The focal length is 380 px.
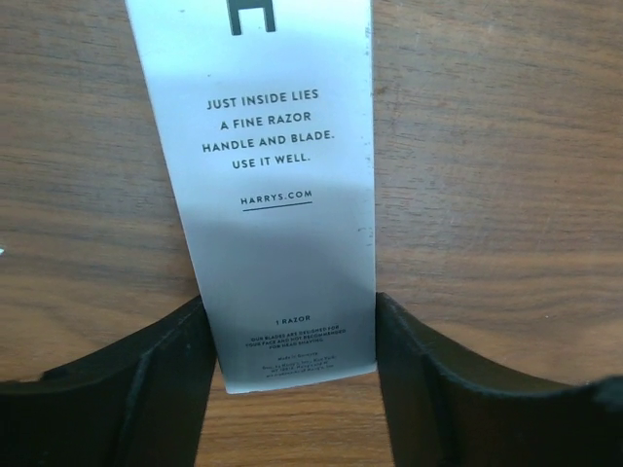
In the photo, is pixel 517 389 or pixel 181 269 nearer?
pixel 517 389

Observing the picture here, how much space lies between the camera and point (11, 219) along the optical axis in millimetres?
135

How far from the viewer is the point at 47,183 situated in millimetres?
131

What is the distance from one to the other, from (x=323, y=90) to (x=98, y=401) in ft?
0.271

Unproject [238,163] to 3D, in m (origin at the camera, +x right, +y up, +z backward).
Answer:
(-0.021, 0.020, -0.102)

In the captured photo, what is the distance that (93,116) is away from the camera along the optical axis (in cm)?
12.3

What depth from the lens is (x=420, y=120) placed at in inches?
5.37

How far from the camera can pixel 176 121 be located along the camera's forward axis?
9.6 centimetres

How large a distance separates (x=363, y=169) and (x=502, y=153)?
0.233 feet

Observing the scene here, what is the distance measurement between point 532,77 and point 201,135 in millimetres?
117

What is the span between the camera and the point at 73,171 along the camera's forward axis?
5.12 inches

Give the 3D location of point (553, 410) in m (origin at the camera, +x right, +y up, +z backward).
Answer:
(0.027, -0.020, -0.043)

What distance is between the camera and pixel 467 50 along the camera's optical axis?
0.419 ft

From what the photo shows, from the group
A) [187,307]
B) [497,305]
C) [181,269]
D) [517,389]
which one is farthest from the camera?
[497,305]

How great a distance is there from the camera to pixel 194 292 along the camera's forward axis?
0.156m

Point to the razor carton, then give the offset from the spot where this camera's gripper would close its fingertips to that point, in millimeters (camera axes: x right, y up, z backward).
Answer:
(277, 195), offset (-3, 36, 41)

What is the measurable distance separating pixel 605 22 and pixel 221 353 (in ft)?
0.568

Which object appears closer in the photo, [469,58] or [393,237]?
[469,58]
